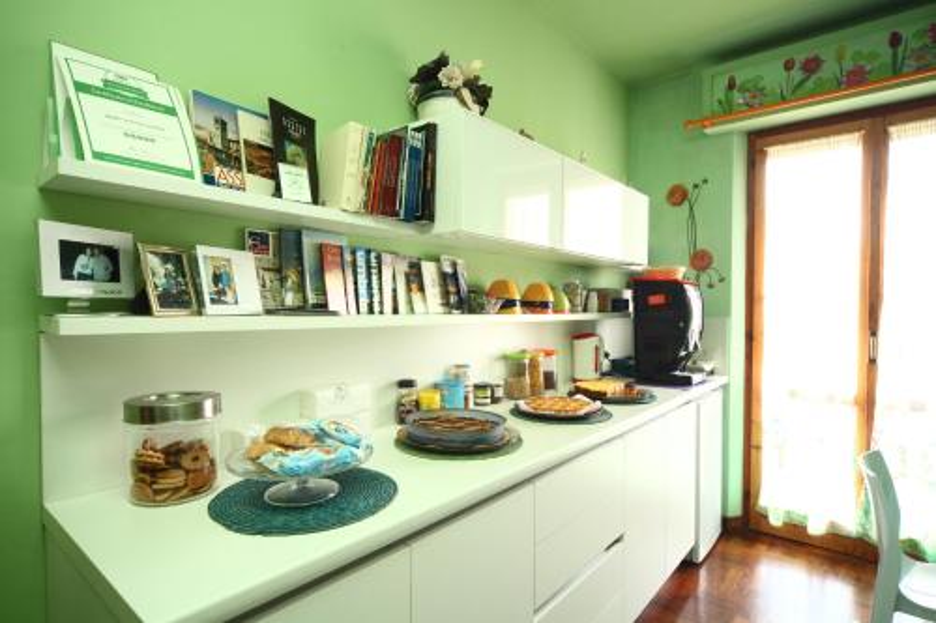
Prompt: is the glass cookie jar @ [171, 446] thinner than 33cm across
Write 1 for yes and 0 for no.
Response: 1

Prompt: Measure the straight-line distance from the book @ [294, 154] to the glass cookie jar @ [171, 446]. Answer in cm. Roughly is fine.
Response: approx 70cm

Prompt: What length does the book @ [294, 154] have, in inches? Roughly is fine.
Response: Probably 9in.

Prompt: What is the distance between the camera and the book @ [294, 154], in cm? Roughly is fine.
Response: 143cm or so.

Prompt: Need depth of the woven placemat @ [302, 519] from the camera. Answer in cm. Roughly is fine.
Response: That's 106cm.

